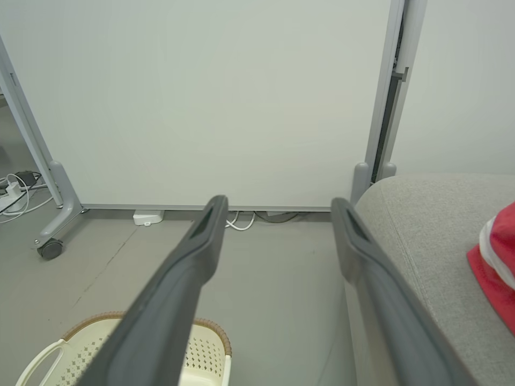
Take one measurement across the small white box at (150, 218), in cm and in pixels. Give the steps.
Actual size ≈ 9.9 cm
Endpoints: (133, 218), (162, 218)
Size in pixels = 162 - 133 = 29 px
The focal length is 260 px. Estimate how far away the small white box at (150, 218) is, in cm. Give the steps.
Depth = focal length * actual size / size in pixels = 260 * 9.9 / 29 = 88.8 cm
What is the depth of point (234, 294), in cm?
67.1
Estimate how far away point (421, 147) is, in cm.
73.0
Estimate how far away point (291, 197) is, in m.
0.842
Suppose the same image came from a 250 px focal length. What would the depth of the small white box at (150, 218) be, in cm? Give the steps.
Depth = focal length * actual size / size in pixels = 250 * 9.9 / 29 = 85.3 cm
